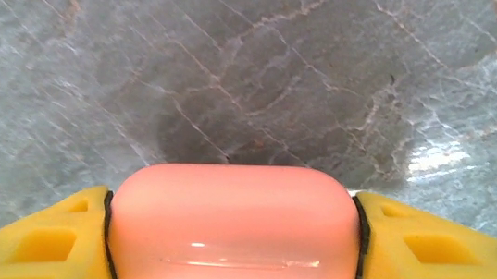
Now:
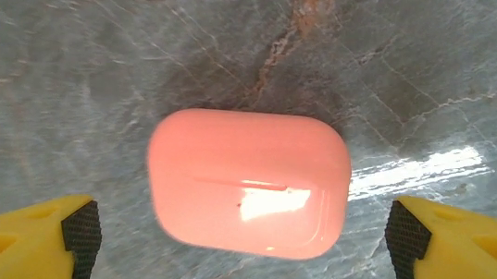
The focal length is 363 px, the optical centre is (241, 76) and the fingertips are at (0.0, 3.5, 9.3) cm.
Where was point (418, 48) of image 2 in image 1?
out of view
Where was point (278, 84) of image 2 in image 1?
[90, 9]
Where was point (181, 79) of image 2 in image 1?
out of view
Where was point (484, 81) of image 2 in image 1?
out of view
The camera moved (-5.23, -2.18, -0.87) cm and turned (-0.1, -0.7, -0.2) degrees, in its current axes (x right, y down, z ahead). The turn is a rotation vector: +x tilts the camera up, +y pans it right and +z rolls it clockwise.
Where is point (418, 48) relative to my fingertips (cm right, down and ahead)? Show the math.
In image 1: out of view, so can't triangulate
Depth ≈ 10.0 cm
Right of the camera = (x − centre x) × depth ÷ focal length = (418 − 241) × 10.0 ÷ 363 = 4.9 cm
Down from the camera = (y − centre y) × depth ÷ focal length = (48 − 76) × 10.0 ÷ 363 = -0.8 cm
Offset = (right, down, depth) − fingertips = (4.9, -0.8, 10.0) − (0.0, 3.5, 9.3) = (4.9, -4.3, 0.7) cm
If I closed now, would that point be between the fingertips? no
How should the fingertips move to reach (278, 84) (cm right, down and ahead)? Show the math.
In image 1: (90, 9)
Lens distortion: small
Without the rotation = (90, 9) rotated by (0.1, 0.7, 0.2) degrees = (95, 8)
Shift in x = 95 − 278 = -183 px
Pixels from centre = 95 − 241 = -146 px
Depth = (focal length × move right − pixels from centre × move ahead) ÷ shift = (363 × (-5.23) − (-146) × (-0.87)) ÷ (-183) = (-1898.49 − 127.02) ÷ (-183) = -2025.51 ÷ (-183) = 11.1 cm
Right of the camera = (x − centre x) × depth ÷ focal length = (278 − 241) × 11.1 ÷ 363 = 1.1 cm
Down from the camera = (y − centre y) × depth ÷ focal length = (84 − 76) × 11.1 ÷ 363 = 0.2 cm
Offset = (right, down, depth) − fingertips = (1.1, 0.2, 11.1) − (0.0, 3.5, 9.3) = (1.1, -3.3, 1.8) cm
If I closed now, would that point be between the fingertips? no
